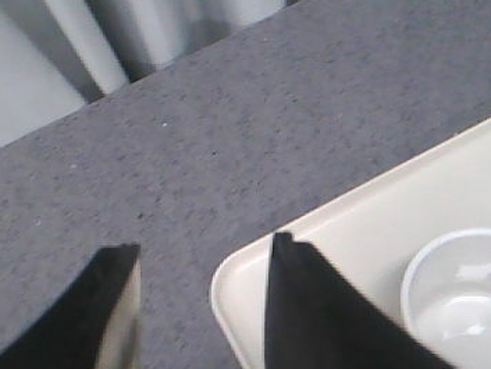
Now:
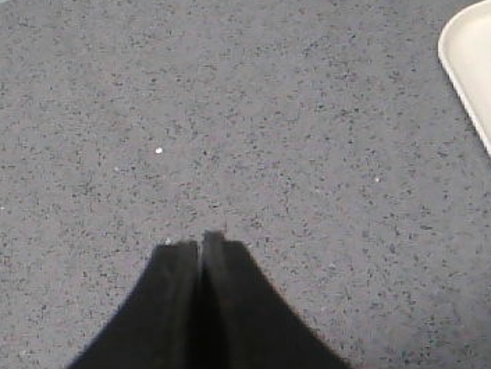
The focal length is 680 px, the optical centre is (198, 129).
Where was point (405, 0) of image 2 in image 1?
[178, 243]
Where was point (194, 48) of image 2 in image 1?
out of view
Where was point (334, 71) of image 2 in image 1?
hidden
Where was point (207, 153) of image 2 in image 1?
out of view
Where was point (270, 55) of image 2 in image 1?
hidden
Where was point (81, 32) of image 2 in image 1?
out of view
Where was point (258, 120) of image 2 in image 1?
out of view
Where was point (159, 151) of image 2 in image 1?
out of view
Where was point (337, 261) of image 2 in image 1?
out of view
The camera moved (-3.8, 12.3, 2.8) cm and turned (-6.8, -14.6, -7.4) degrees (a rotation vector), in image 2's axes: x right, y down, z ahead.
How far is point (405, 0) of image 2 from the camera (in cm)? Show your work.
Match in image 1: (178, 243)
Lens distortion: small
Corrected for the turn = (178, 243) rotated by (6.8, 14.6, 7.4) degrees = (343, 170)
Disparity in y = 170 − 0 = 170 px
Pixels from centre = 170 − 129 = 41 px
Depth = (focal length × move down − pixels from centre × move ahead) ÷ disparity = (680 × 12.3 − 41 × 2.8) ÷ 170 = (8364 − 114.8) ÷ 170 = 8249.2 ÷ 170 = 48.5 cm
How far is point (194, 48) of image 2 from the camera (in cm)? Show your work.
Match in image 1: out of view, so can't triangulate
Estimated depth ≈ 53.8 cm
